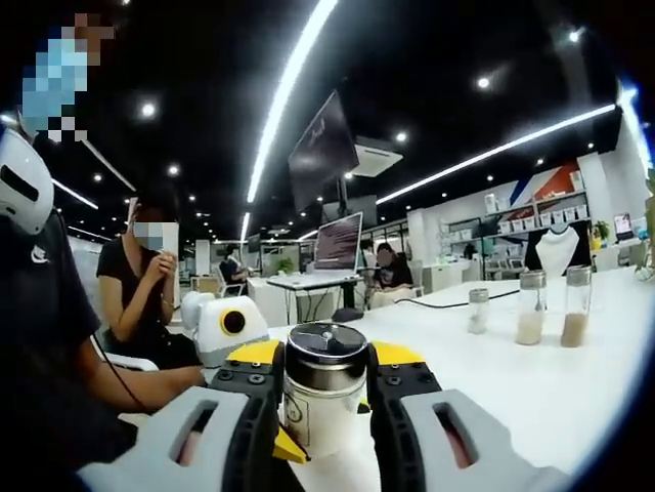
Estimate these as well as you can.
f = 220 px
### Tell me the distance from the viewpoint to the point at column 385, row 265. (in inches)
96.7

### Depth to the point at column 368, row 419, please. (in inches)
6.5

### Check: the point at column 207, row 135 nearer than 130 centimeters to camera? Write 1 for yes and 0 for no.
0

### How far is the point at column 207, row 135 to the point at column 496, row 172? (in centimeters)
599.4

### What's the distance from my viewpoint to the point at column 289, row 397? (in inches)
3.9

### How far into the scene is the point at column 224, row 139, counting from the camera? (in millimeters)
2795

